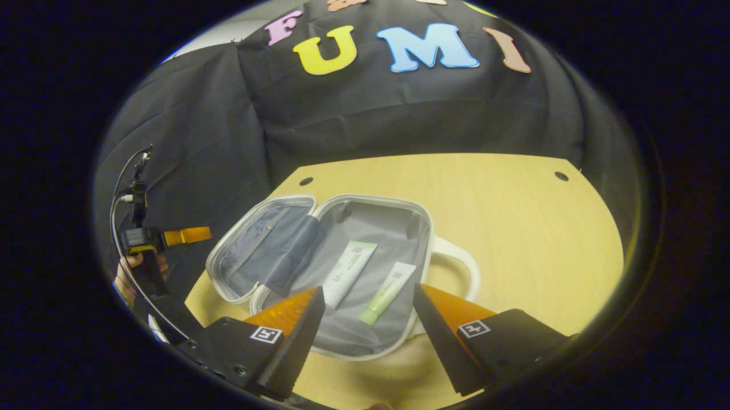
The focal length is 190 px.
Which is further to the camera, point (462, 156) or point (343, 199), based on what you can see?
point (462, 156)

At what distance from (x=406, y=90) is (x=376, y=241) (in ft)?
2.095

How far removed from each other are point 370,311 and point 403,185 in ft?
1.151

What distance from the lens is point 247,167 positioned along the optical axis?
0.813 m

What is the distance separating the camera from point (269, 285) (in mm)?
221

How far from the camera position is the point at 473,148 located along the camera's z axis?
1.994 feet

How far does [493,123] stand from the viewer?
19.62 inches

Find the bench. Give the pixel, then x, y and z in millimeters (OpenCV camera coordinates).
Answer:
(513, 228), at (288, 40, 271)

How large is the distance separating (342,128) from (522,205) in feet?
2.486

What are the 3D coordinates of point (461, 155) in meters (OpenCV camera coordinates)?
(0.313, -0.205, 0.525)

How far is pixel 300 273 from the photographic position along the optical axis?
0.274 metres

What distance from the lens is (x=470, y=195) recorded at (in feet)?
1.226

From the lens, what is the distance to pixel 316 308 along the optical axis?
0.118 meters

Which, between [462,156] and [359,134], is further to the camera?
[359,134]

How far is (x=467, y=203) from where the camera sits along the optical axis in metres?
0.357

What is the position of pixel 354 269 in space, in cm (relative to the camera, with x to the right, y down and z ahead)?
(-1.9, 10.4, 27.0)

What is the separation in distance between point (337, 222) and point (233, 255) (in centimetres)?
27.2

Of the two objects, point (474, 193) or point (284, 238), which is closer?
point (284, 238)
